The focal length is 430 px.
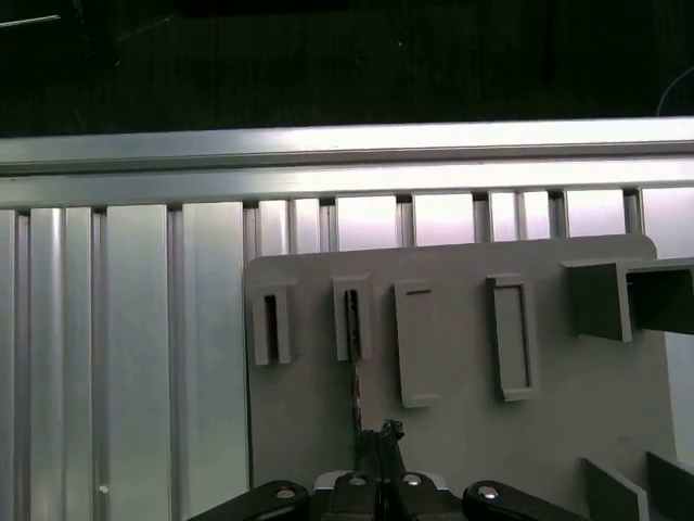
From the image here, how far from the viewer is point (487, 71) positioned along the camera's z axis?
3.411 feet

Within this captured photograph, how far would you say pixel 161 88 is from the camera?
1.03 meters

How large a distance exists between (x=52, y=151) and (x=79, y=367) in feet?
0.37

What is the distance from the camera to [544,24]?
105.1 centimetres

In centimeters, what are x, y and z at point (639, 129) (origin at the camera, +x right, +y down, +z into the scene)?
(15.4, -7.2, 22.3)

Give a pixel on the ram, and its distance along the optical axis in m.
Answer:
[355, 373], 0.208 m

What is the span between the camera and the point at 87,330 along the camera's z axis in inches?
8.58

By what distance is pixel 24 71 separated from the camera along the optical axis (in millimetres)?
1023

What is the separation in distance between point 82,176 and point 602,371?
282 millimetres

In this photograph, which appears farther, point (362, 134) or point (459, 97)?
point (459, 97)

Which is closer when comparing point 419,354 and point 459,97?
point 419,354

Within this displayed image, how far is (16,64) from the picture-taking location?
1024mm

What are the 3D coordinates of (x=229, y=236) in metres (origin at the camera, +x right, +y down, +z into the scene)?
(-0.060, -0.016, 0.220)

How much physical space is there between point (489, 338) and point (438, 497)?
11.8cm

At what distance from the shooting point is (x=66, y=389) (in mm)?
217

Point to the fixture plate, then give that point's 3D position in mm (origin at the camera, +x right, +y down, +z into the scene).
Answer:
(455, 434), at (54, 83, 211)

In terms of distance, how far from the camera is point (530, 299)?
20.2cm

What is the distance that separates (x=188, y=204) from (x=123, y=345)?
7.9cm
